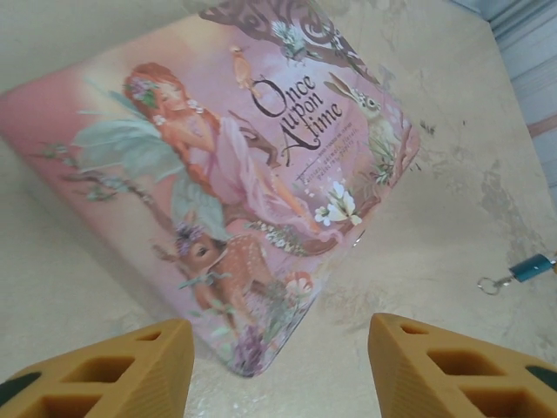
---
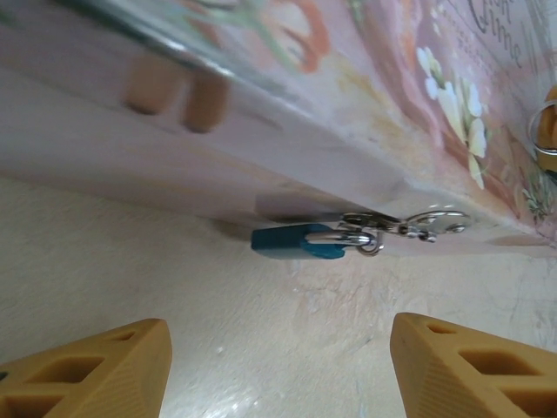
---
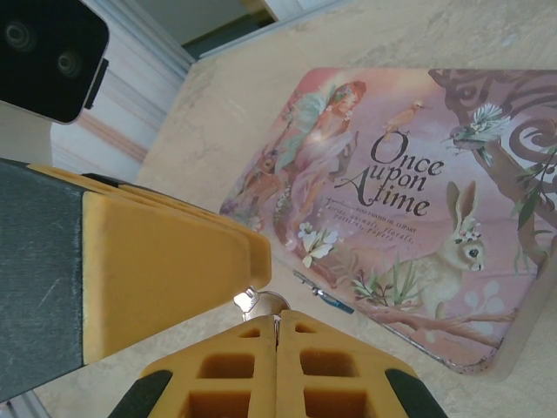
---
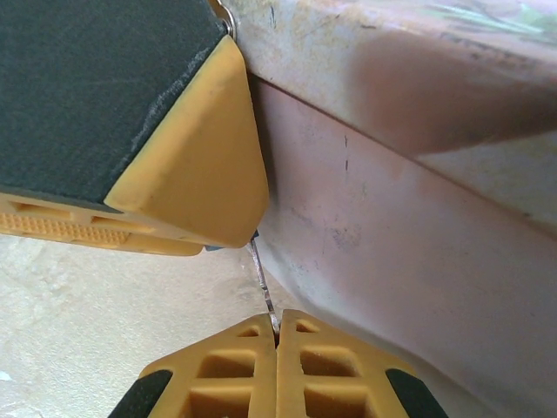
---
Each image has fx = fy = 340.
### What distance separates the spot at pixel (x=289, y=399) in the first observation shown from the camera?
That's 261 mm.

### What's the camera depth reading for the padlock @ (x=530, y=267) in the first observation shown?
249 mm, roughly.

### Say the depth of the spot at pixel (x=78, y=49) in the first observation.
Somewhere near 256 mm.

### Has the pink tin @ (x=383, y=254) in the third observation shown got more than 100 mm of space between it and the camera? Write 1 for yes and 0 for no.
1

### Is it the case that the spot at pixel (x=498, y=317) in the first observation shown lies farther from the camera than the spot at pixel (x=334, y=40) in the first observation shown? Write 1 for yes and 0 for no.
1

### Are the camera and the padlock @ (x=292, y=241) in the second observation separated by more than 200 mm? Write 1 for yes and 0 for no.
0

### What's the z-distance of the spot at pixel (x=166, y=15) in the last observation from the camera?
I'd say 55 mm.

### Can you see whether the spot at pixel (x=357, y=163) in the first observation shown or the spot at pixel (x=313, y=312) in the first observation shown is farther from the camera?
The farther one is the spot at pixel (x=313, y=312) in the first observation shown.

